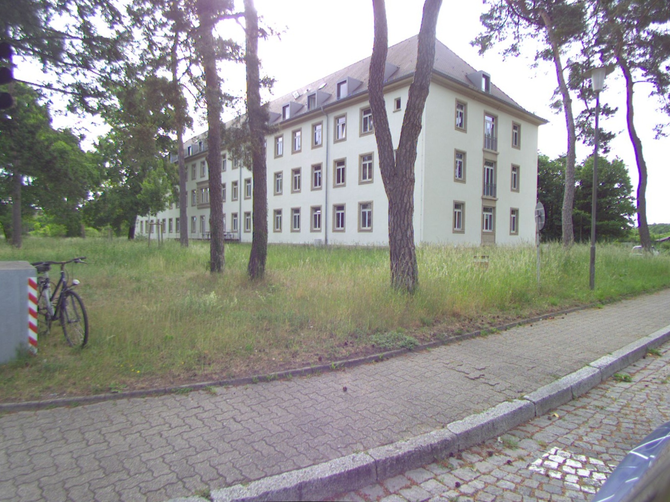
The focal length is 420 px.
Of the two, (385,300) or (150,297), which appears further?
(150,297)

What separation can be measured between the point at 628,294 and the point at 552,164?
74.5 m

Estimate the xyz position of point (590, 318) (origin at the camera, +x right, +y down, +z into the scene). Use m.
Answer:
(4.64, 1.19, 7.91)

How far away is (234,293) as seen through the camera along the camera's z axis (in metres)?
7.63

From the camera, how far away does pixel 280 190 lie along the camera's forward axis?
40032 millimetres

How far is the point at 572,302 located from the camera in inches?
357

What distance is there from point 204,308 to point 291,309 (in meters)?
1.45

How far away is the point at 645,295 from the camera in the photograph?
11573 mm

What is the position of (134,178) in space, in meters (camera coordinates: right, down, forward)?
(-24.11, -8.37, 48.44)

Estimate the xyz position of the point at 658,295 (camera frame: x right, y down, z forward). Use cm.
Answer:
(858, 114, 1164)

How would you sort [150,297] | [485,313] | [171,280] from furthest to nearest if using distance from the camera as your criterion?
[171,280] > [150,297] > [485,313]

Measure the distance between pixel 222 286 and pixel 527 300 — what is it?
6470mm

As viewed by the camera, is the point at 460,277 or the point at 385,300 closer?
the point at 385,300

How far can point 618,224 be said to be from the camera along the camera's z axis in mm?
69981

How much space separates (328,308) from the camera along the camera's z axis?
21.9 feet

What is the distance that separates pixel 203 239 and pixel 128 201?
10.7 metres

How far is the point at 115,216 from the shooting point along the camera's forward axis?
47232mm

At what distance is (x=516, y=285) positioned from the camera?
8.78 metres

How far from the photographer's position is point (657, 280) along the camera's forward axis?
44.2 feet

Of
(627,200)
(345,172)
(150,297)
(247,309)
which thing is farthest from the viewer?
(627,200)

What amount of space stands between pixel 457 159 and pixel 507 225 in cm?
863

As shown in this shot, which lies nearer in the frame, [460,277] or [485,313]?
[485,313]

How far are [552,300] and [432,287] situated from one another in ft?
9.64
